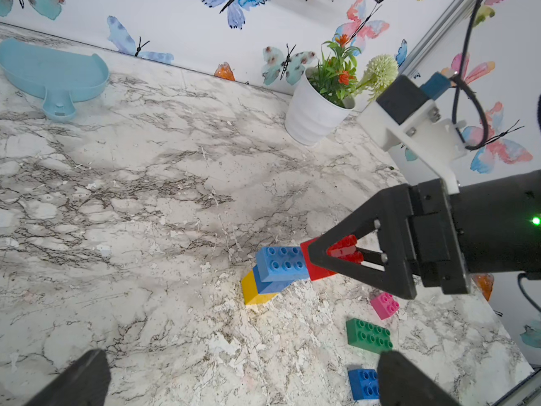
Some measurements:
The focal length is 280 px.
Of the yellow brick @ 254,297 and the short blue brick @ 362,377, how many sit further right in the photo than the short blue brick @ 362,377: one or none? None
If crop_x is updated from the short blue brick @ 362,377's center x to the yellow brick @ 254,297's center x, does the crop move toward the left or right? Left
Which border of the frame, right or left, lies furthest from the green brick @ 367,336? Left
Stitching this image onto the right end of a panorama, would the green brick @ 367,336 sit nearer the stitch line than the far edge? No
